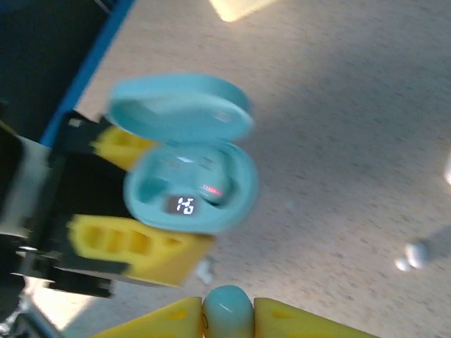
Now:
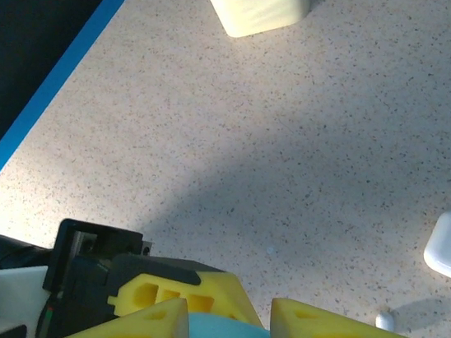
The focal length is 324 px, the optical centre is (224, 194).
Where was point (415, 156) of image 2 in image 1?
[422, 87]
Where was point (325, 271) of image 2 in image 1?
[348, 215]
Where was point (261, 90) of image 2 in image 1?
[261, 62]
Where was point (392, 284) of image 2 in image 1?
[420, 214]
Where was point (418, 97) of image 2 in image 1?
[416, 32]
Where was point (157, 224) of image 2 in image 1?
hidden
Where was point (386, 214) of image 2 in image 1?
[401, 147]
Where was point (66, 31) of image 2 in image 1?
[79, 52]
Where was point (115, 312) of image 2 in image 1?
moved
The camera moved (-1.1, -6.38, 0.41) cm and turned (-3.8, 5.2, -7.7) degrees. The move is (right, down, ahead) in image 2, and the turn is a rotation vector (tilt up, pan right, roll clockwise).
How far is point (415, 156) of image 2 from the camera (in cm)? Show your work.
Same point in image 1: (422, 87)
Lens distortion: small
Corrected for the turn = (422, 87) rotated by (3.8, -5.2, 7.7) degrees = (401, 94)
Shift in y = 94 - 156 = -62 px
Pixels from centre = 94 - 194 = -100 px
Depth = (focal length · move down - pixels from centre · move ahead) / shift = (324 · (-6.38) - (-100) · 0.41) / (-62) = (-2067.12 - (-41)) / (-62) = -2026.12 / (-62) = 32.7 cm
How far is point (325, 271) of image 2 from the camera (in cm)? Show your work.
Same point in image 1: (348, 215)
Lens distortion: small
Corrected for the turn = (348, 215) rotated by (3.8, -5.2, 7.7) degrees = (313, 207)
Shift in y = 207 - 271 = -64 px
Pixels from centre = 207 - 194 = 13 px
Depth = (focal length · move down - pixels from centre · move ahead) / shift = (324 · (-6.38) - 13 · 0.41) / (-64) = (-2067.12 - 5.33) / (-64) = -2072.45 / (-64) = 32.4 cm
